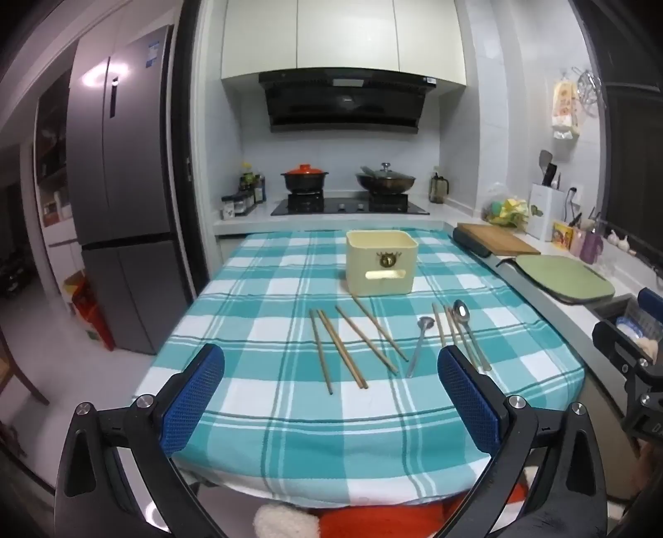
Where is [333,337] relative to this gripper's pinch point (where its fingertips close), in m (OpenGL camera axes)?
(0.008, -0.083, -0.336)

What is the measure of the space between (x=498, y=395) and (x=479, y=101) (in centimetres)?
137.1

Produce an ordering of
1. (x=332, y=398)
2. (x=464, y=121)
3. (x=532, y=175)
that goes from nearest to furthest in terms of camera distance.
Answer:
(x=332, y=398)
(x=532, y=175)
(x=464, y=121)

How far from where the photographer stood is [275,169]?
58.25 inches

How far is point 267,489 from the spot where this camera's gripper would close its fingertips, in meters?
0.239

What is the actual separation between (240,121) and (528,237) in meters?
1.672

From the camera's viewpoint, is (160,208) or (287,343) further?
(160,208)

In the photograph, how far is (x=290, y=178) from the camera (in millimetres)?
1211

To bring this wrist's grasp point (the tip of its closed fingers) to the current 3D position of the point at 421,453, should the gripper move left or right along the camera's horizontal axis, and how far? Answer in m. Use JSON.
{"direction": "right", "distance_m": 0.116}

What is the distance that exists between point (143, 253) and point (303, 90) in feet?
3.844

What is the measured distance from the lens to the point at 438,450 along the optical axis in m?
0.247

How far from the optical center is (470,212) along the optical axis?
1155 mm

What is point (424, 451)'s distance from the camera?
250 mm

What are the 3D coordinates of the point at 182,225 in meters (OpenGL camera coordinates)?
(-0.626, 0.208, -0.955)

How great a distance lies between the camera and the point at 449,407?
30.4 cm

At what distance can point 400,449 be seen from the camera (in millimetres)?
258

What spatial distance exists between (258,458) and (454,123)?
1645 millimetres

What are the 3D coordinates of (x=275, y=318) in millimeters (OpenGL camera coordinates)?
(-113, -93, -528)

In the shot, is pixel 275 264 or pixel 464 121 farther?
pixel 464 121

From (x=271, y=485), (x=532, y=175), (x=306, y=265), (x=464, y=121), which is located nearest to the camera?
(x=271, y=485)

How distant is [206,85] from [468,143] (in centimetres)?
129.8

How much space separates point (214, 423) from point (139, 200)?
3.598ft

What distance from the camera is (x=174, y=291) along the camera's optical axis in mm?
1107

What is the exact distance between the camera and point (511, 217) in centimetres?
93.3

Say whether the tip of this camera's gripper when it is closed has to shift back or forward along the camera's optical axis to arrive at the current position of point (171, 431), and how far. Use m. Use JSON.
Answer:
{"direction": "back", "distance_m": 0.072}

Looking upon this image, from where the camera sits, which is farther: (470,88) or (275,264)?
(470,88)

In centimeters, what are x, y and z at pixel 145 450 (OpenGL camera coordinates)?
(-4.9, -4.7, -4.2)
